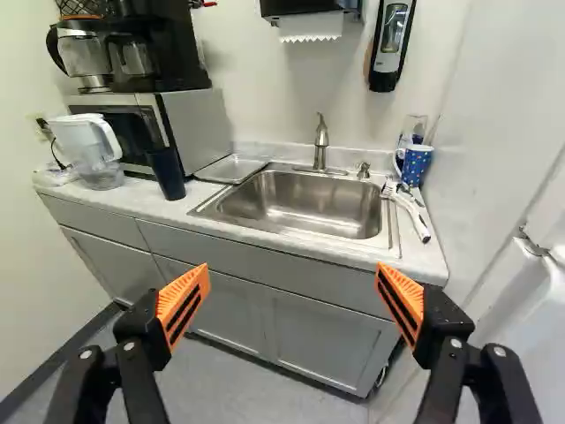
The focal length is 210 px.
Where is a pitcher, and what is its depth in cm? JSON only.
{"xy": [93, 150], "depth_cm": 69.6}
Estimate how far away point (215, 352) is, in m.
1.030
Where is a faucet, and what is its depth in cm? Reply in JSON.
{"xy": [320, 146], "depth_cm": 88.9}
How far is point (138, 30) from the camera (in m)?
0.682
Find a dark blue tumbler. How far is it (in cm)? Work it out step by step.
Location: (166, 174)
Edge pixels: (159, 148), (176, 199)
Size in the image = √((176 − 159)² + (199 − 148)²) = 54 px
True size ≈ 16.9 cm
Depth = focal length × true size / size in the image = 210 × 16.9 / 54 = 65.7 cm
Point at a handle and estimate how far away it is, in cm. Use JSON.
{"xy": [398, 162], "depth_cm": 81.4}
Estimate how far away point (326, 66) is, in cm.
79.9
